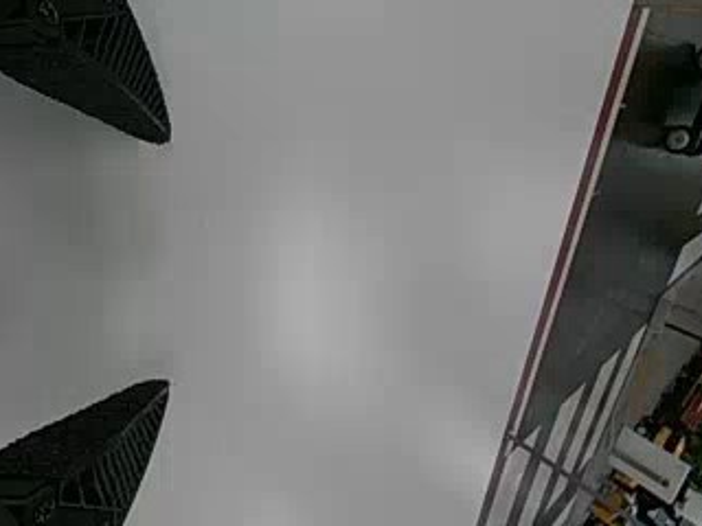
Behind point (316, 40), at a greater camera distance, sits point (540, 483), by 4.50m.
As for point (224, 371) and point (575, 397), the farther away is point (575, 397).
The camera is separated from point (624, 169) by 3.12m.
